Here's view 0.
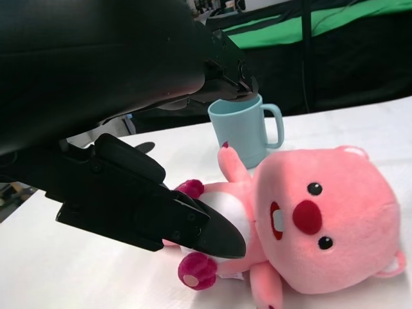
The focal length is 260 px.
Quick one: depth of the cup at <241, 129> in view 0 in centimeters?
About 34.5cm.
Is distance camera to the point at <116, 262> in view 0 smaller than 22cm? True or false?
False.
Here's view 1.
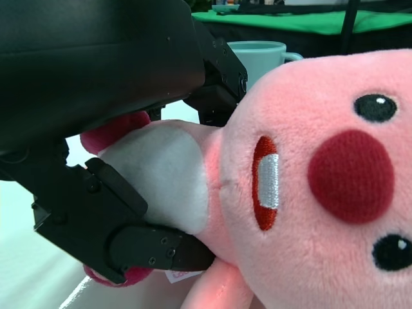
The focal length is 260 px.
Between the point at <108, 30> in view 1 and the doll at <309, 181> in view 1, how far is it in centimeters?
About 6.0cm.
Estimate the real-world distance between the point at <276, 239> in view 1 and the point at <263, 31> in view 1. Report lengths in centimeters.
About 81.6cm.
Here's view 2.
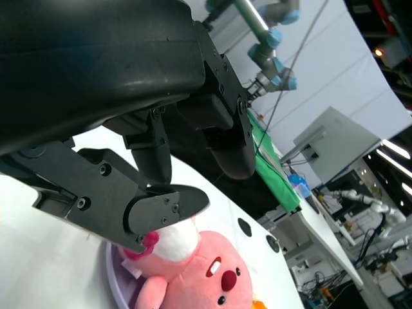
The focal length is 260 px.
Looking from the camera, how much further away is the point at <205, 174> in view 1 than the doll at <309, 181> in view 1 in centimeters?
About 2.0cm.
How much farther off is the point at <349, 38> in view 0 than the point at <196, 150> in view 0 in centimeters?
About 25.1cm.
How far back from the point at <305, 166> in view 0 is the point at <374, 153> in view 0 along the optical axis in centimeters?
About 15.7cm.
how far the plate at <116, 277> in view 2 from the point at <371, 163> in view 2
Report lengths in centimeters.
About 457.7cm.
